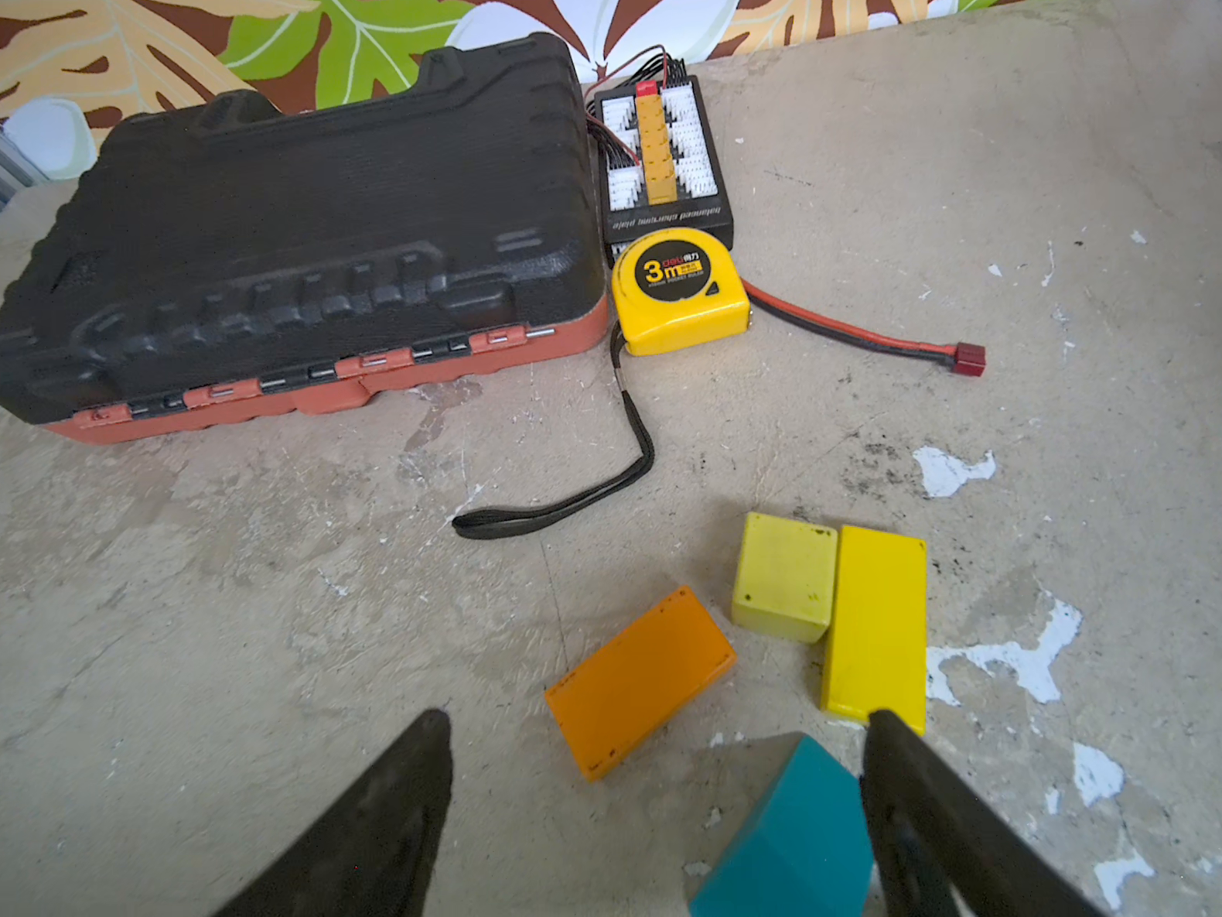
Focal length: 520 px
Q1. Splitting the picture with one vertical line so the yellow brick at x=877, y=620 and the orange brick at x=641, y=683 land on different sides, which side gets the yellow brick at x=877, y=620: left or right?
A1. right

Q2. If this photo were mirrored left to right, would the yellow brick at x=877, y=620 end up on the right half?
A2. no

